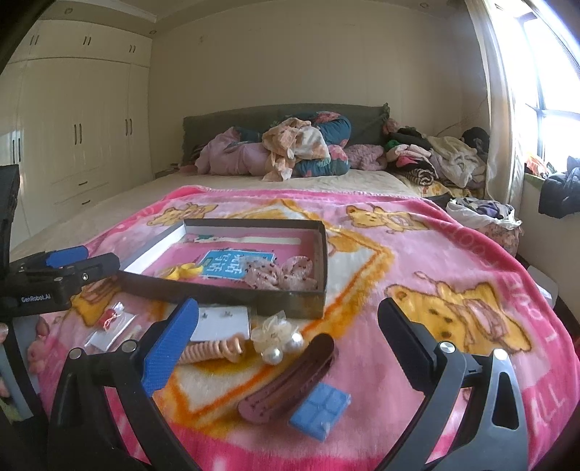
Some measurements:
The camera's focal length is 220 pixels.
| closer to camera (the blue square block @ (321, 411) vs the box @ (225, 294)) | the blue square block |
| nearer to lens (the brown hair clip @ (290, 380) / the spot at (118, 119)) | the brown hair clip @ (290, 380) |
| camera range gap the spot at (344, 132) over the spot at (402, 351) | 127 cm |
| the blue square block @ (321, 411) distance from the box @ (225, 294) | 16 cm |
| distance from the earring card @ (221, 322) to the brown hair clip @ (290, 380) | 9 cm |
